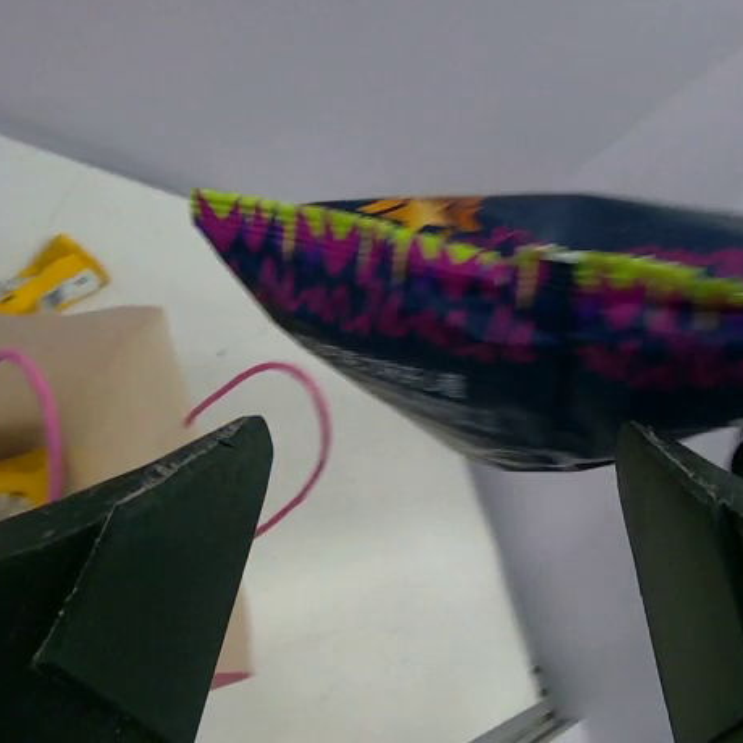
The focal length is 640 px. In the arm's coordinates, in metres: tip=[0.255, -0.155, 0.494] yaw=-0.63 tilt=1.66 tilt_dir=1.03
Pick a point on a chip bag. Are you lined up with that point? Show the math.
Chip bag: at (677, 354)
Going straight down, the gripper lands at: (439, 432)
Error right in the picture ~ 0.014 m
Error up in the picture ~ -0.001 m
Picture right, in the arm's axes = (cos(yaw), sin(yaw)) = (cos(-0.63), sin(-0.63)) = (0.808, -0.589)
Picture up, in the arm's axes = (-sin(yaw), cos(yaw)) = (0.589, 0.808)
Move = error right * picture right + error up * picture up = 0.014 * (0.808, -0.589) + (-0.001) * (0.589, 0.808) = (0.011, -0.009) m
Goal = tip + move = (0.255, -0.155) + (0.011, -0.009) = (0.266, -0.164) m
Distance to move = sqrt(0.011**2 + (-0.009)**2) = 0.014 m
Lined up (within 0.02 m)? 0.014 < 0.02, so yes
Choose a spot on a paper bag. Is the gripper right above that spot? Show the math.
Paper bag: at (107, 362)
Going straight down, the gripper lands at: (439, 432)
Error right in the picture ~ -0.033 m
Error up in the picture ~ 0.170 m
Picture right, in the arm's axes = (cos(yaw), sin(yaw)) = (cos(-0.63), sin(-0.63)) = (0.808, -0.589)
Picture up, in the arm's axes = (-sin(yaw), cos(yaw)) = (0.589, 0.808)
Move = error right * picture right + error up * picture up = -0.033 * (0.808, -0.589) + 0.170 * (0.589, 0.808) = (0.073, 0.157) m
Goal = tip + move = (0.255, -0.155) + (0.073, 0.157) = (0.328, 0.002) m
Distance to move = sqrt(0.073**2 + 0.157**2) = 0.173 m
Lined up (within 0.02 m)? 0.173 >= 0.02, so no
